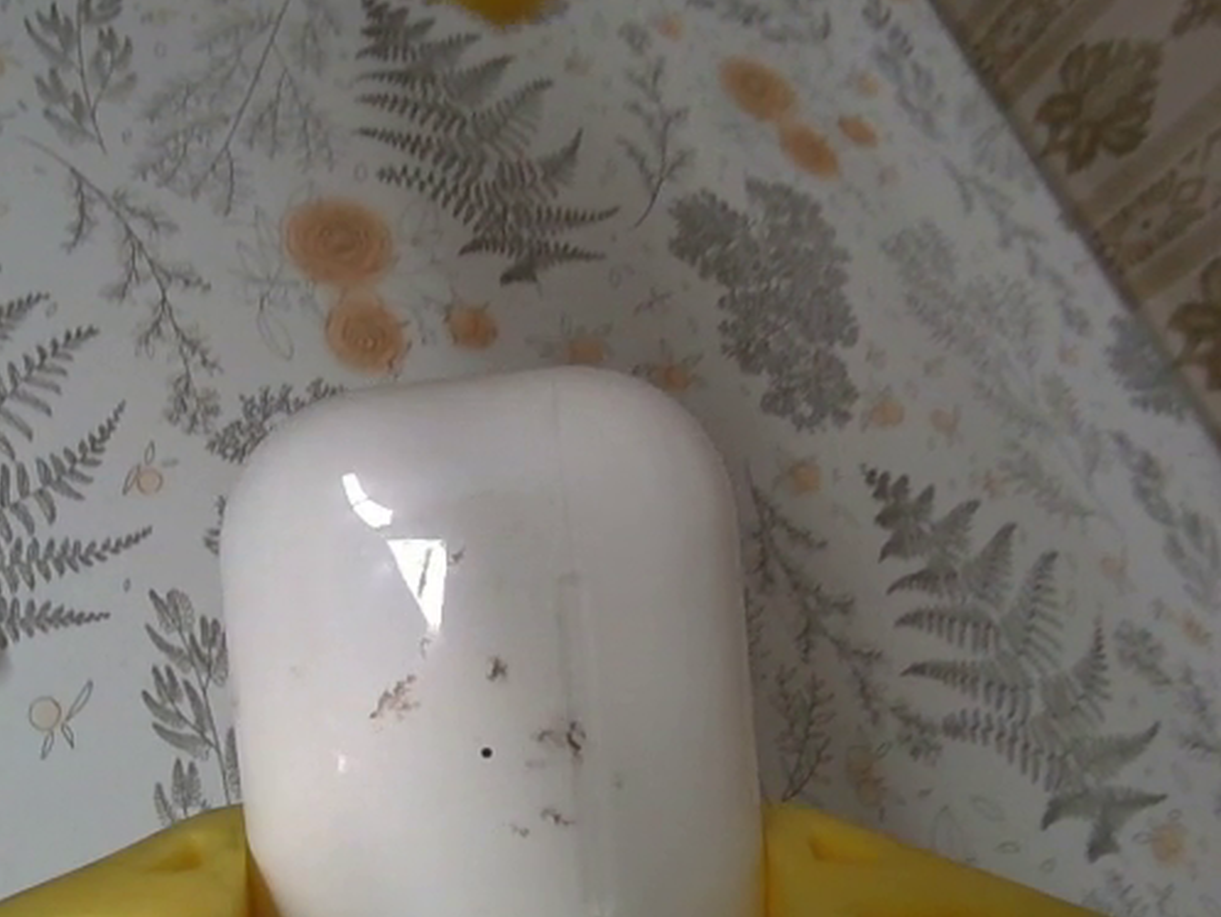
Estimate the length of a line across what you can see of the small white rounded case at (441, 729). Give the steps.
Actual span ≈ 4.2 cm
Edge pixels: (239, 747), (750, 703)
Apparent span = √((750 - 239)² + (747 - 703)²) = 513 px
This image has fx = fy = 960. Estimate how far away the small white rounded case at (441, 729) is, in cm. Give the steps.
Distance = focal length · actual span / apparent span = 960 · 4.2 / 513 = 7.9 cm
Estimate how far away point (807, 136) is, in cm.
45.6
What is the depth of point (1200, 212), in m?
0.470
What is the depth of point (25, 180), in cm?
32.3
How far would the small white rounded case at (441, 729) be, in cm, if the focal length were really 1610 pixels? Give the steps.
Distance = focal length · actual span / apparent span = 1610 · 4.2 / 513 = 13.2 cm
